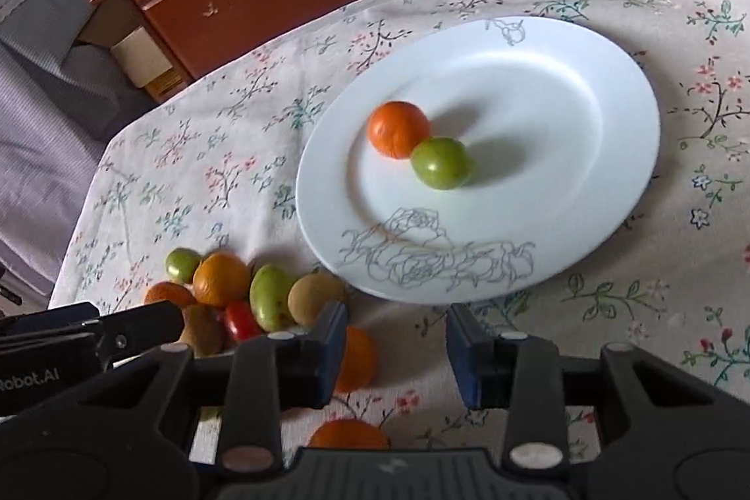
Judging by the image, how wide do you think the green fruit at column 443, row 165 is? In mm, please. Roughly is fine. Answer in JSON. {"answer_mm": 28}
Find the depth of the green fruit at column 443, row 165. In mm, please. Roughly is fine. Answer in JSON. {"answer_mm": 235}
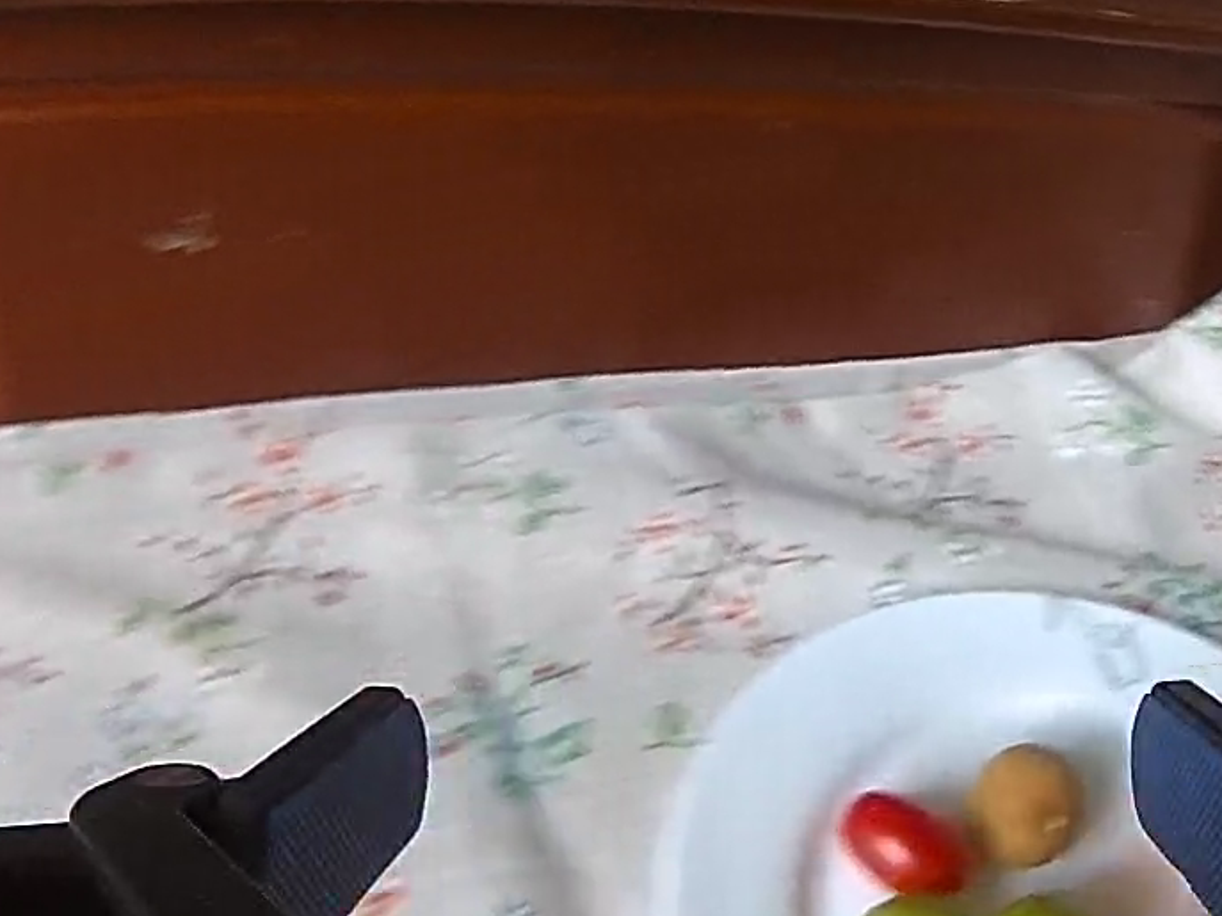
Judging by the image, how wide do you think the brown fruit at column 1023, row 806 is? In mm, please. Roughly is fine. Answer in JSON. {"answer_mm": 27}
Find the depth of the brown fruit at column 1023, row 806. In mm, please. Roughly is fine. Answer in JSON. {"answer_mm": 287}
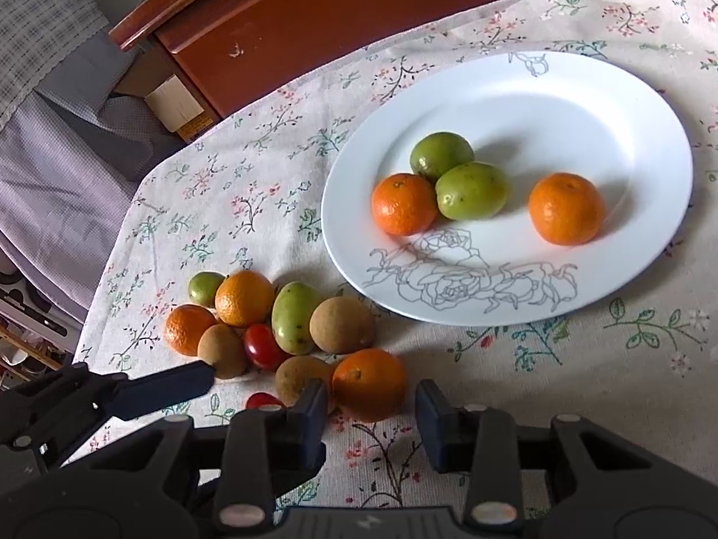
Find the depth of the white plate. In mm, please. Roughly is fine. Answer in JSON. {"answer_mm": 224}
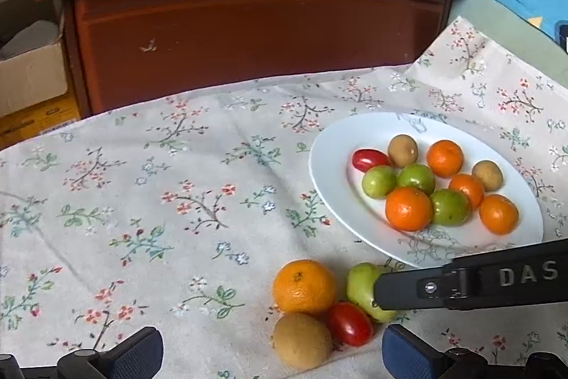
Find the depth of the green fruit at column 361, row 278. In mm, please. Roughly is fine. Answer in JSON. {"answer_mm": 211}
